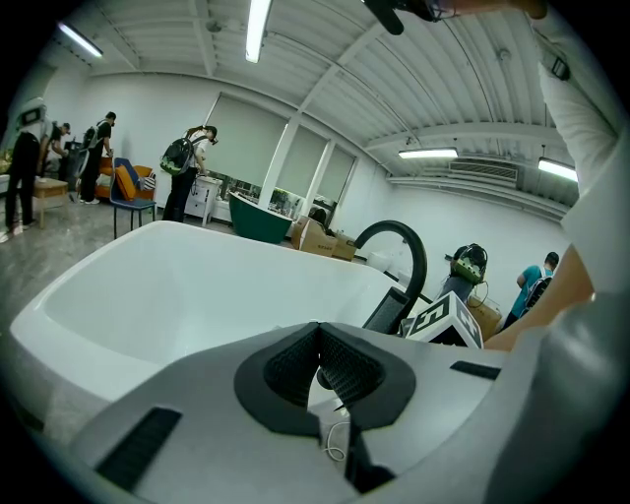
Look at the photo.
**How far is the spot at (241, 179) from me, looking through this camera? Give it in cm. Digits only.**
261

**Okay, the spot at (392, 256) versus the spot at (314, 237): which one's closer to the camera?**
spot at (314, 237)

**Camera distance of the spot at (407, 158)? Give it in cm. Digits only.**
280

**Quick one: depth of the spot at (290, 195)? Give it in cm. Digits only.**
310

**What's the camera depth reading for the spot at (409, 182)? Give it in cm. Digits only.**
317

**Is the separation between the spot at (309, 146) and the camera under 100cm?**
no

